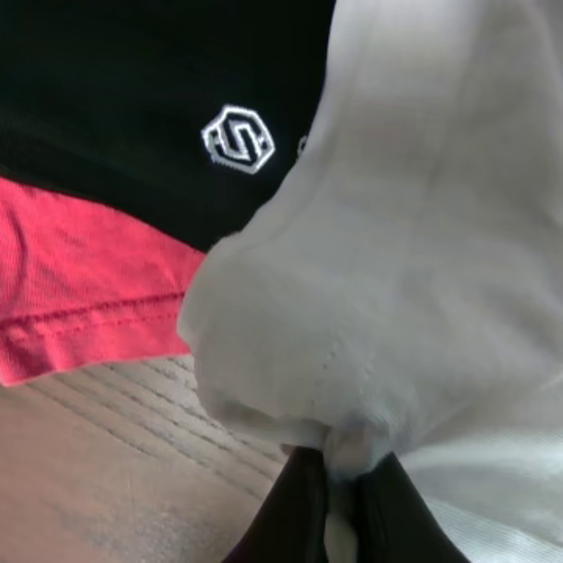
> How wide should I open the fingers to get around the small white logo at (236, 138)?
1.6 cm
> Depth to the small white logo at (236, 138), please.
12.5 cm
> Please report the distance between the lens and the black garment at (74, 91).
12.1 cm
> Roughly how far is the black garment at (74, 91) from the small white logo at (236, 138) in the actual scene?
4.0 cm
